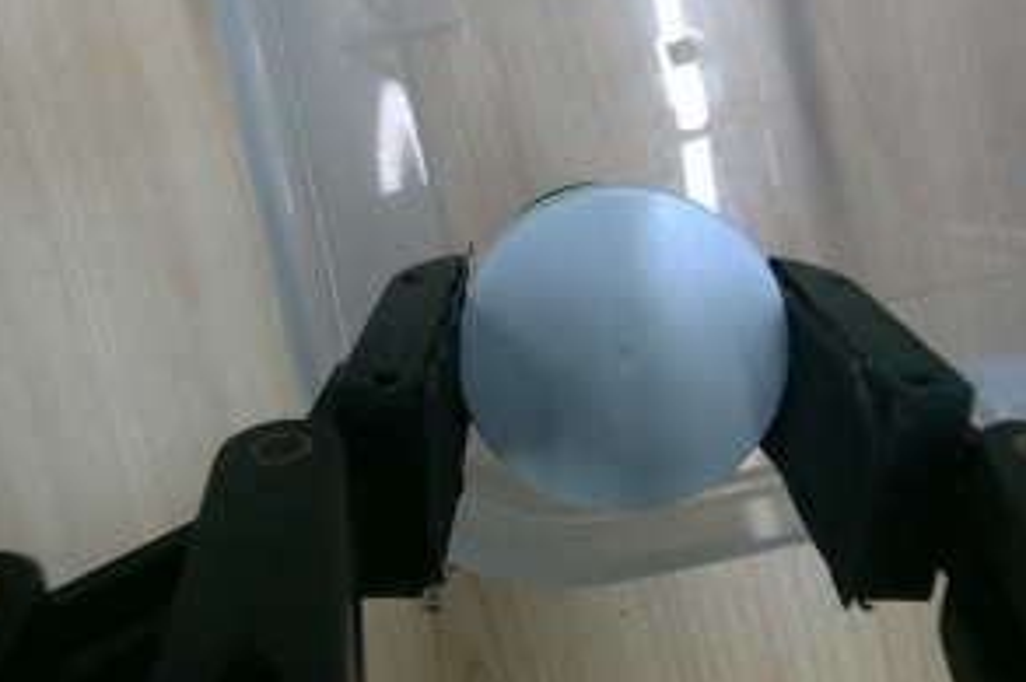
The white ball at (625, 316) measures 37 millimetres across.
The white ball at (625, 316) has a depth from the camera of 85 millimetres.
